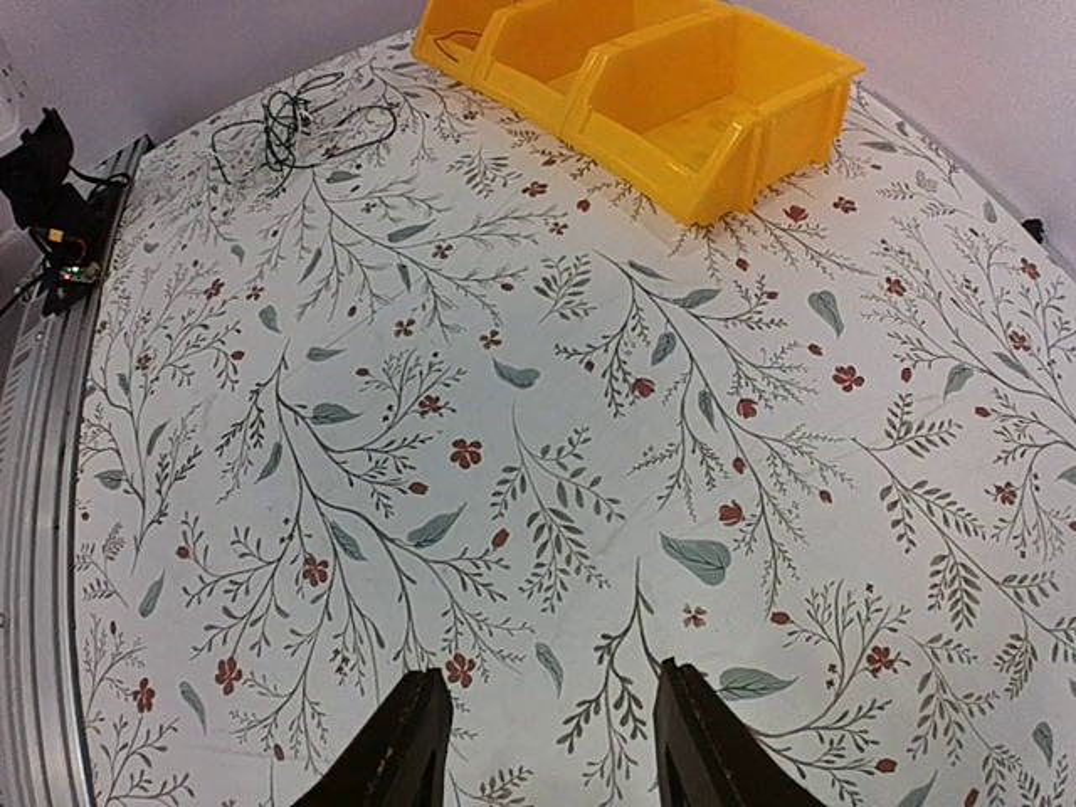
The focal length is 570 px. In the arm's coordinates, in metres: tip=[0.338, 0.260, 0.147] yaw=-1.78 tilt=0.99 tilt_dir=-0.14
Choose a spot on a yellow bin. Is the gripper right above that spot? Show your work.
Yellow bin: pixel (696, 100)
Going straight down, the gripper lands at: (589, 704)
Error right in the picture ≈ 0.112 m
Error up in the picture ≈ 0.396 m
Picture right, in the arm's axes = (cos(yaw), sin(yaw)) = (cos(-1.78), sin(-1.78)) = (-0.208, -0.978)
Picture up, in the arm's axes = (-sin(yaw), cos(yaw)) = (0.978, -0.208)
Move = error right × picture right + error up × picture up = 0.112 × (-0.208, -0.978) + 0.396 × (0.978, -0.208) = (0.364, -0.192) m
Goal = tip + move = (0.338, 0.260) + (0.364, -0.192) = (0.702, 0.068) m
Length of the move = √(0.364² + (-0.192)²) = 0.412 m
Lined up (within 0.02 m)? 0.412 ≥ 0.02, so no
